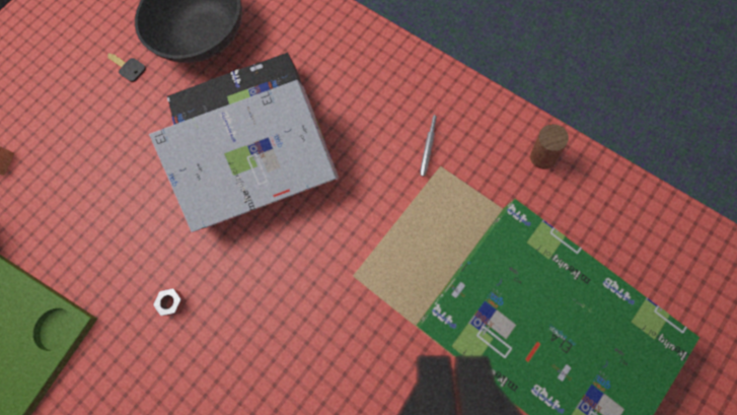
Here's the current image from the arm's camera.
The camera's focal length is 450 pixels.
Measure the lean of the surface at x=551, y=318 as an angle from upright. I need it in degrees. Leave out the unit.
81

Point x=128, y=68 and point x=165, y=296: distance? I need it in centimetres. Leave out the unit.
24.0

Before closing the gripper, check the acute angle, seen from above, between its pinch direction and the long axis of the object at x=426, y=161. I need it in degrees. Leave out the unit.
79

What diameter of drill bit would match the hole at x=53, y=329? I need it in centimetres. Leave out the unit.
3.5

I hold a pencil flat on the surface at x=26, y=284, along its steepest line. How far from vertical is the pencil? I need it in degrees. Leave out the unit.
89

